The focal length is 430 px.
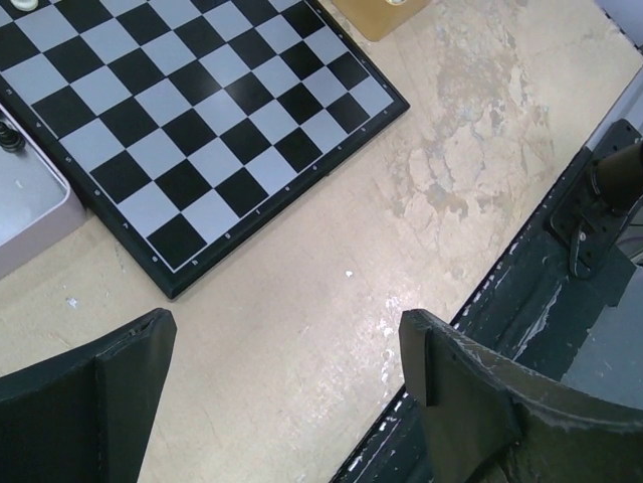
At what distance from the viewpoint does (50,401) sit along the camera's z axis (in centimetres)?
7.6

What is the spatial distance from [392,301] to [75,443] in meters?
0.312

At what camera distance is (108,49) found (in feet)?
1.101

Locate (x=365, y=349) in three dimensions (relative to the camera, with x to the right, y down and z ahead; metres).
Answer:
(0.036, 0.089, 0.357)

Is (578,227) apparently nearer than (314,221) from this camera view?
No

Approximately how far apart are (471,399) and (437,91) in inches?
16.46

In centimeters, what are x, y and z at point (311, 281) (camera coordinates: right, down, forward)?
(-0.8, 3.3, 35.8)

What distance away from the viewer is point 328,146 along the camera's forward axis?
375 mm

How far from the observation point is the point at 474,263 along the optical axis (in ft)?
1.352

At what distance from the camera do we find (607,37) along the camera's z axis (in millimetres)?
567

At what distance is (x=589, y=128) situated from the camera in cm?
51.1

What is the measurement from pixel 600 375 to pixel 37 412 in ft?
1.561

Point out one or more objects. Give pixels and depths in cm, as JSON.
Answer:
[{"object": "bare table", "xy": [445, 171], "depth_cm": 42.9}]

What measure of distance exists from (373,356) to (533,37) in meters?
0.434

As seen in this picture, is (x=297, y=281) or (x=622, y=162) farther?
(x=622, y=162)

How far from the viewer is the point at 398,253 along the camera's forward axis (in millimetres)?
389

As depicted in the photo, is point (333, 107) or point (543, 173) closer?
point (333, 107)

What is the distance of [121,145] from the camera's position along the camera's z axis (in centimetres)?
32.0
